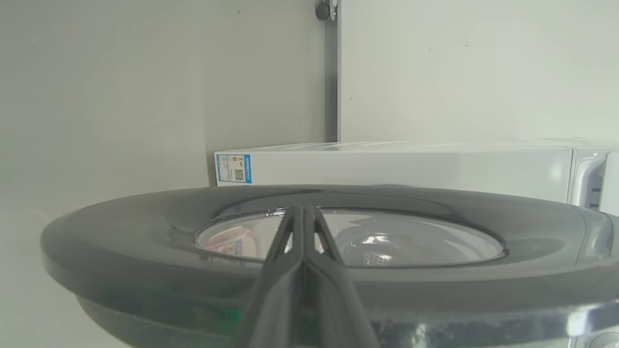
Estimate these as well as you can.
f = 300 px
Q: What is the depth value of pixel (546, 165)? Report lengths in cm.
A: 37
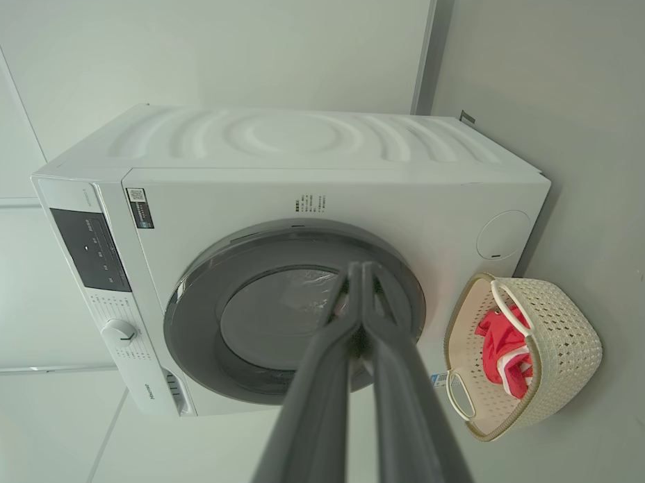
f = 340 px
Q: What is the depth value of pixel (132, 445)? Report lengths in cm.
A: 115
